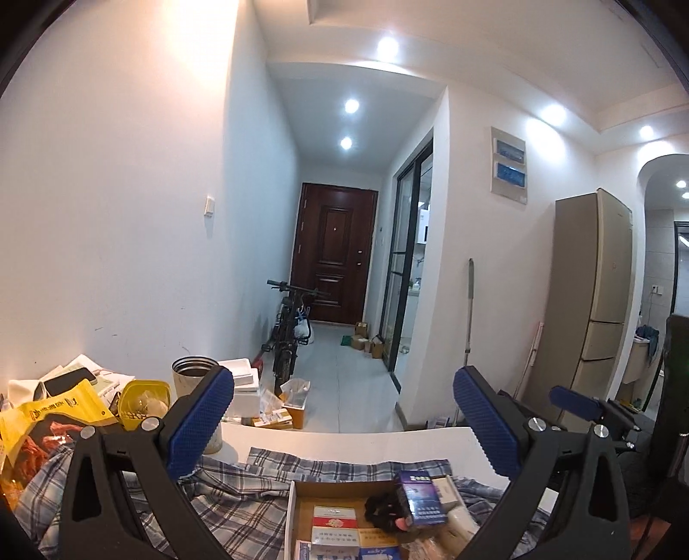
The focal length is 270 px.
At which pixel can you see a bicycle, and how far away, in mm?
(289,332), 2442 mm

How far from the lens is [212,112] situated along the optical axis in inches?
34.85

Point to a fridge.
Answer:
(594, 310)

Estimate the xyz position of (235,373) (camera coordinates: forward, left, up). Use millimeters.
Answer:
(1246, 562, -426)

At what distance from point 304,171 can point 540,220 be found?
343.4 cm

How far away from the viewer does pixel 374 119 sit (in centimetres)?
211.8

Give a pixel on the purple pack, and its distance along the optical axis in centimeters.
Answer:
[420,504], 23.4 centimeters

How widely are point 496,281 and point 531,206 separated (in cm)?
61.6

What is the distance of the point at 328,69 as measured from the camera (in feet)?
4.417

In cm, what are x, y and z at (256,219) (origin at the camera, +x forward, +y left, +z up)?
(194.4, 68.7, 55.6)

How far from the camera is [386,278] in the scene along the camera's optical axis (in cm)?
323.2

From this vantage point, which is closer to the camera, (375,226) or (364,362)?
(364,362)

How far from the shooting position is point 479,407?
8.3cm

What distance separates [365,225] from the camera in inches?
159.23

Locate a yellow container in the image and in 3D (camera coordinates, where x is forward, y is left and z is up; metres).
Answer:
(142,401), at (0.347, 0.369, -0.201)

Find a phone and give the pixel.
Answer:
[69,379]

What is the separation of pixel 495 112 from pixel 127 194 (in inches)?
83.74

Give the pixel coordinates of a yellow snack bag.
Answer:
(47, 427)

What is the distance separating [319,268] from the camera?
409.1 cm

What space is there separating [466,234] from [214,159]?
56.62 inches

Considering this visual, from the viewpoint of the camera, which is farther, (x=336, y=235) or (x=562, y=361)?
(x=336, y=235)

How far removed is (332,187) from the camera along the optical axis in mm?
3938

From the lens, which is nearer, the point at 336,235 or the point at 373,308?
the point at 373,308
